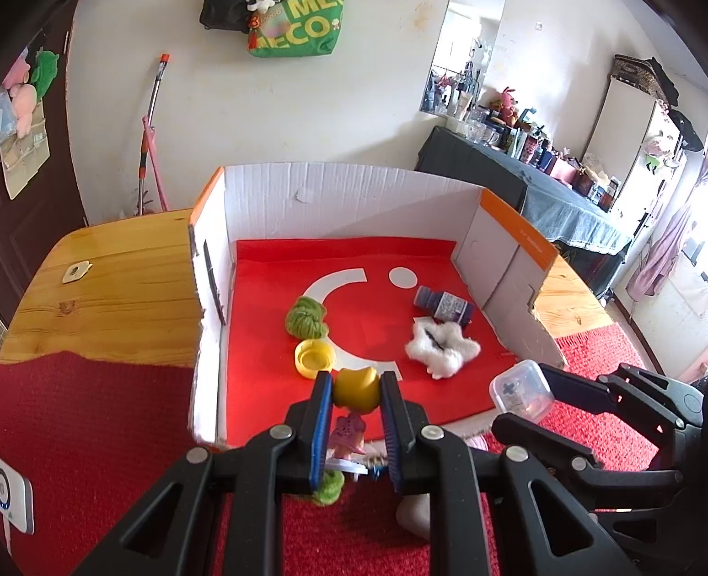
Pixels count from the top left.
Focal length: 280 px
Report the depth value at pixel column 328, row 204. Give it in mm. A rough figure will do.
271 millimetres.

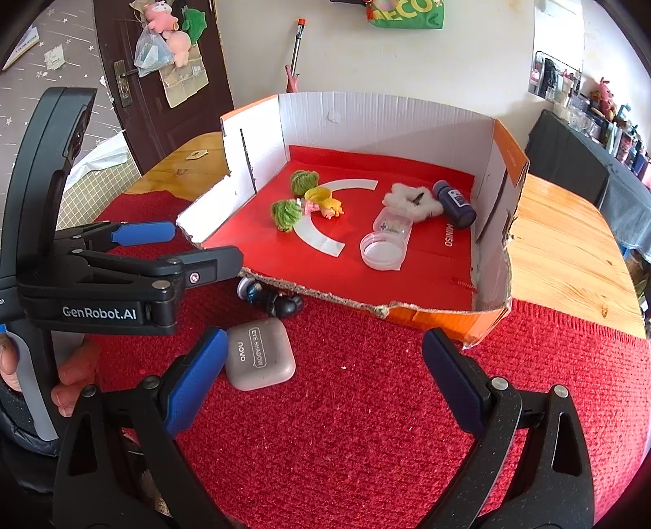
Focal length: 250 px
Report the depth value at pixel column 230, row 213. Give it in mm. A rough figure will do.
277 millimetres.

